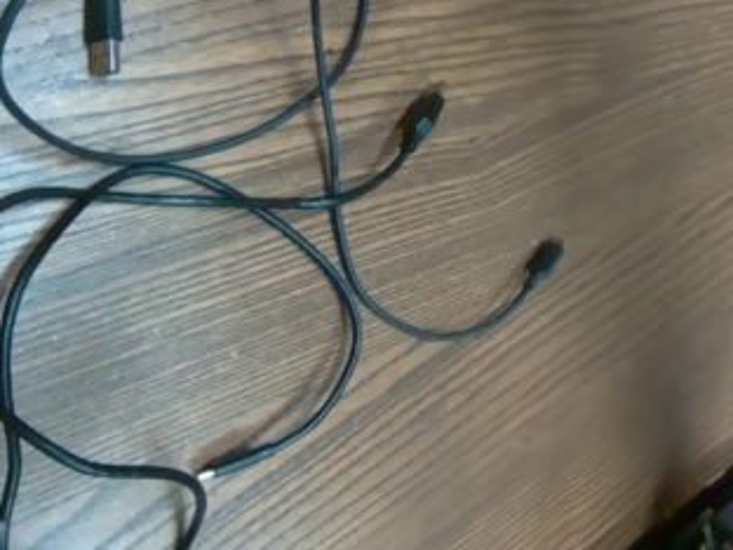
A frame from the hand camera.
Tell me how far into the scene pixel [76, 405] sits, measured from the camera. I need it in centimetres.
It's roughly 31.1 cm from the lens.
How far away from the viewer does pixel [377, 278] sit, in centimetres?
39.0 cm, roughly.
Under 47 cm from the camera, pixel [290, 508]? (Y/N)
Y
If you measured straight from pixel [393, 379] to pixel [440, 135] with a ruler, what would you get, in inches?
It's about 5.2 in.
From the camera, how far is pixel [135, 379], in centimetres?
I'd say 32.4 cm.
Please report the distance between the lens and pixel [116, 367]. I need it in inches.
12.6 in or so.
